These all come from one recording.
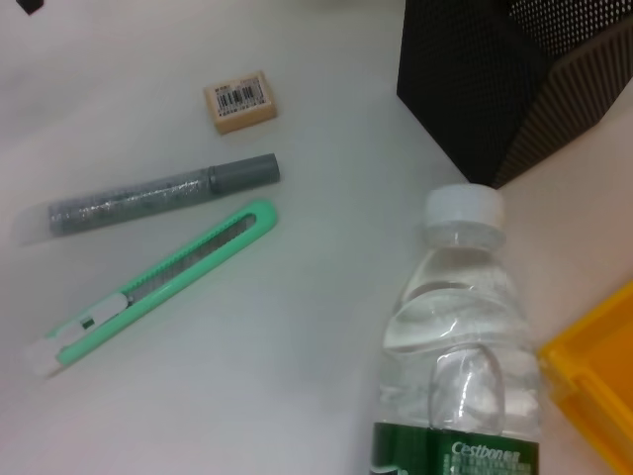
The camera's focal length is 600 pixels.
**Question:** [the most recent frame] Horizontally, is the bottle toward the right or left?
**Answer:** right

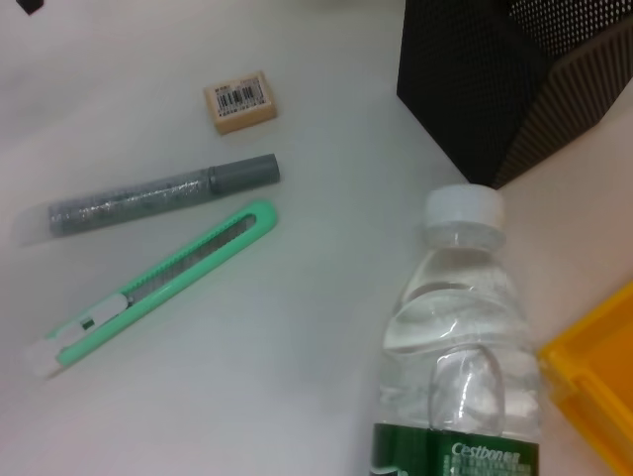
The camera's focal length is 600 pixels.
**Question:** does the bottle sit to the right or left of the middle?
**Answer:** right

